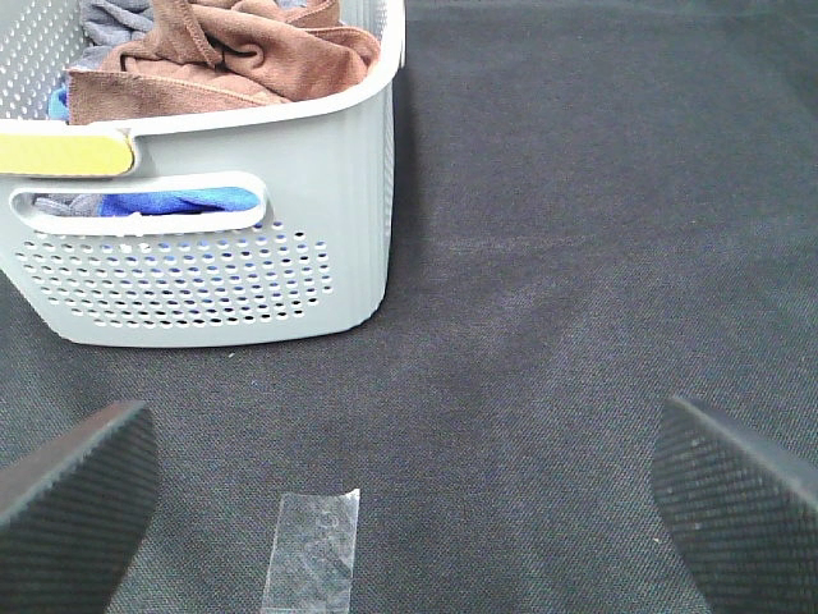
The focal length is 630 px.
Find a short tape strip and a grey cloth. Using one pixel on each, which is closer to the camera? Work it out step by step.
Short tape strip: at (317, 544), depth ≈ 34.3 cm
Grey cloth: at (120, 21), depth ≈ 53.7 cm
Comparison: 34.3 < 53.7
Closer: short tape strip
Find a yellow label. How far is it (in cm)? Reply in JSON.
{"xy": [64, 151], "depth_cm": 27.3}
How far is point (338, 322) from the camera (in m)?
0.41
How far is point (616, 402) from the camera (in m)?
0.40
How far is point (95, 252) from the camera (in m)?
0.34
